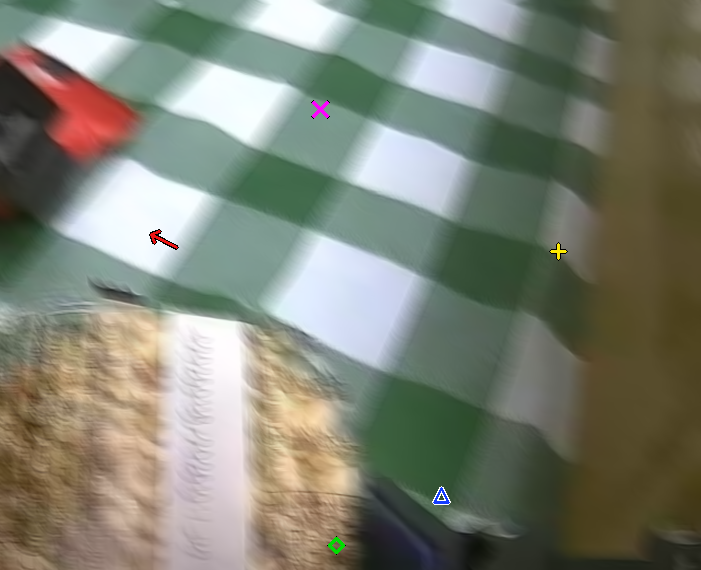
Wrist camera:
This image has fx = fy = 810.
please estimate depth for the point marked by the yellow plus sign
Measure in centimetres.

23.3 cm, roughly.

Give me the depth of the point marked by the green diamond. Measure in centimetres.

It's about 11.3 cm away.

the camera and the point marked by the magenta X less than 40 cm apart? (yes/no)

Yes.

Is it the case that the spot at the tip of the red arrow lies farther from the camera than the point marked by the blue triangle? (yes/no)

Yes.

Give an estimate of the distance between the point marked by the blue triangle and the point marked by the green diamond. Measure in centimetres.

Just about 7.1 cm.

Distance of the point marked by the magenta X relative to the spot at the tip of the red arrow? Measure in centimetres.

I get 7.6 cm.

